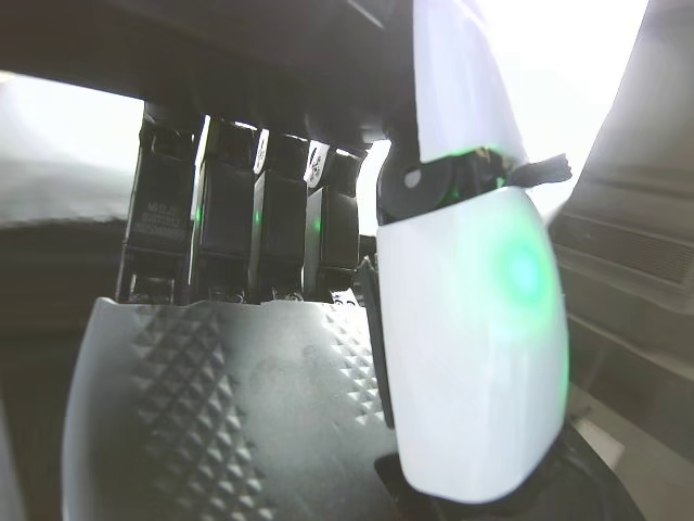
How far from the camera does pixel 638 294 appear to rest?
1.467 meters

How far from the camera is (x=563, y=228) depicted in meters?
1.615

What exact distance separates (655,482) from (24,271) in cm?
232.1

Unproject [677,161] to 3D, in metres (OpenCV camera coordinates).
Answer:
(1.209, -0.474, 1.324)

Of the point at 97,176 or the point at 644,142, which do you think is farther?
the point at 644,142

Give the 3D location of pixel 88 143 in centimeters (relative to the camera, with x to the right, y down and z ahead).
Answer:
(-24.4, -12.9, 31.9)

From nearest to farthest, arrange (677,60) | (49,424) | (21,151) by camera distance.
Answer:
(21,151) < (49,424) < (677,60)

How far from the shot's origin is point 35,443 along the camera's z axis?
41.8 centimetres

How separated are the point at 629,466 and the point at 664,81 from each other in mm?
1678

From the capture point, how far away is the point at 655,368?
149.2cm

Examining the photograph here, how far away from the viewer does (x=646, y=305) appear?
1.453 m

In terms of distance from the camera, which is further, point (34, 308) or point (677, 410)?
point (677, 410)

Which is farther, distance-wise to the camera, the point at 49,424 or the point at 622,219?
the point at 622,219

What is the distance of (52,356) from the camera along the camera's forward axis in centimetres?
46.6

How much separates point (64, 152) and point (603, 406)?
6.896ft

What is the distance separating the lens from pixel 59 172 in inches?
12.70

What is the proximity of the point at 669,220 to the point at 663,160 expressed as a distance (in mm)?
237

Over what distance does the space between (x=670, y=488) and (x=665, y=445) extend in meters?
0.212

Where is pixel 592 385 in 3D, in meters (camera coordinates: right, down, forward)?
(1.126, 0.478, 1.711)

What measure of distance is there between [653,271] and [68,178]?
1.803 metres

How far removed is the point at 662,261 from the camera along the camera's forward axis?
1.380 m

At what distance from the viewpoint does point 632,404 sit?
1.603 m

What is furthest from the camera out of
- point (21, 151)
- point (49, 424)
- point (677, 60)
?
point (677, 60)
